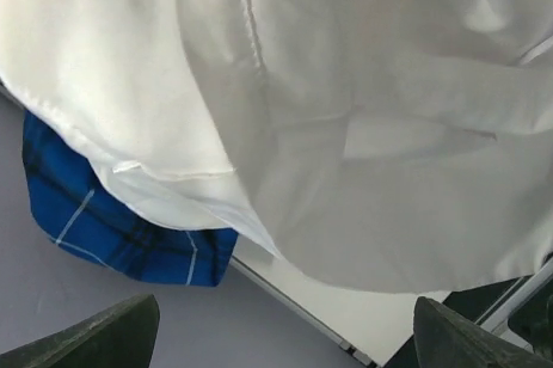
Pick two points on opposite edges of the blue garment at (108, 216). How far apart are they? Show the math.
True size ~ 19.5 cm
Opposite edges: (25, 168), (218, 280)
Size in the image = sqrt((218 - 25)**2 + (280 - 168)**2) = 223 px
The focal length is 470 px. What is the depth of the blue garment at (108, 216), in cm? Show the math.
Depth = focal length * true size / size in the image = 470 * 19.5 / 223 = 41.1 cm
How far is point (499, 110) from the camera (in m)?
0.208
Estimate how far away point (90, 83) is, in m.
0.148
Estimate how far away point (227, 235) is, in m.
0.448
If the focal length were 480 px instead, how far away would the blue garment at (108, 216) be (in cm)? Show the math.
Depth = focal length * true size / size in the image = 480 * 19.5 / 223 = 42.0 cm
